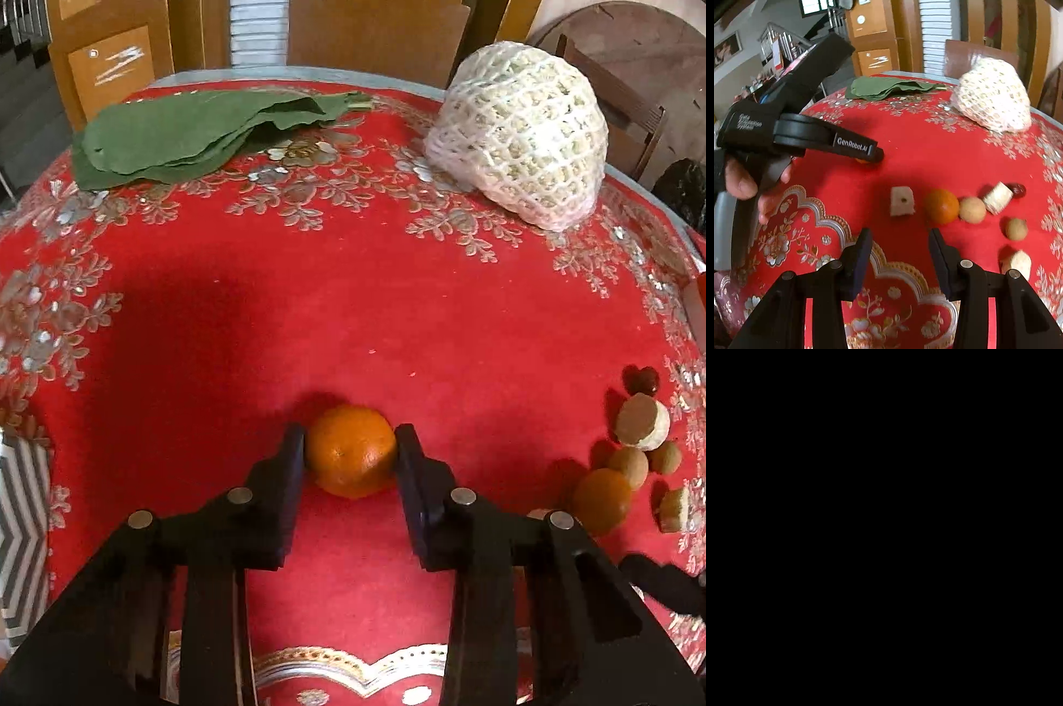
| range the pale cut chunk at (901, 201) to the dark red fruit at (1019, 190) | 136 mm |
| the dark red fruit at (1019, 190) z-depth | 144 mm |
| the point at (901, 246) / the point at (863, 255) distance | 71 mm |
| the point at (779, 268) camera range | 139 mm |
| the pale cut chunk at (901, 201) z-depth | 149 mm |
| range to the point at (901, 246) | 145 mm |
